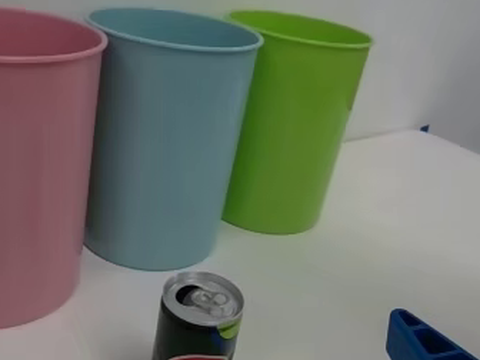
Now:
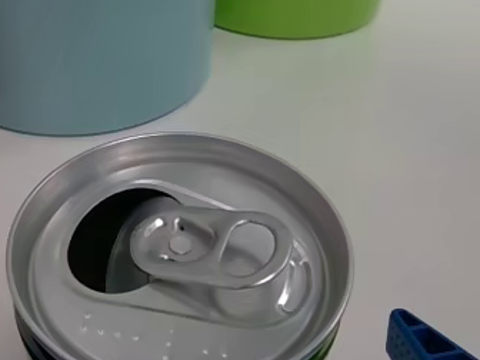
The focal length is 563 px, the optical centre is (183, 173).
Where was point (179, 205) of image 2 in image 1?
[202, 289]
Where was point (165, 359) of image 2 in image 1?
[197, 318]
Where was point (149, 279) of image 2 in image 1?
[195, 304]
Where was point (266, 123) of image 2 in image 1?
[243, 276]
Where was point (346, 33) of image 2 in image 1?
[296, 232]
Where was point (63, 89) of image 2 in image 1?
[146, 246]
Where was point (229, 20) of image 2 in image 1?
[231, 218]
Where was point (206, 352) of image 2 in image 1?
[206, 318]
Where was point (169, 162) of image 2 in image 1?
[200, 278]
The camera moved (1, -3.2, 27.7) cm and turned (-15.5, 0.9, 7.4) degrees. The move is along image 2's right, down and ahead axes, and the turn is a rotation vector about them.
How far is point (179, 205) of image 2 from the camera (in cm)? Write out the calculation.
Match in image 1: (202, 289)
Lens distortion: small
With the camera's turn undone = (202, 289) rotated by (15.5, -0.9, -7.4) degrees = (198, 133)
Parallax in y = 133 - 205 = -72 px
Pixels from centre = 133 - 173 = -40 px
Depth = (focal length × move down - pixels from centre × move ahead) / parallax = (563 × (-3.2) - (-40) × 27.7) / (-72) = (-1801.6 - (-1108)) / (-72) = -693.6 / (-72) = 9.6 cm
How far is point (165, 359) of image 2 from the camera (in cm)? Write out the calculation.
Match in image 1: (197, 318)
Lens distortion: small
With the camera's turn undone = (197, 318) rotated by (15.5, -0.9, -7.4) degrees = (196, 161)
Parallax in y = 161 - 359 = -198 px
Pixels from centre = 161 - 173 = -12 px
Depth = (focal length × move down - pixels from centre × move ahead) / parallax = (563 × (-3.2) - (-12) × 27.7) / (-198) = (-1801.6 - (-332.4)) / (-198) = -1469.2 / (-198) = 7.4 cm
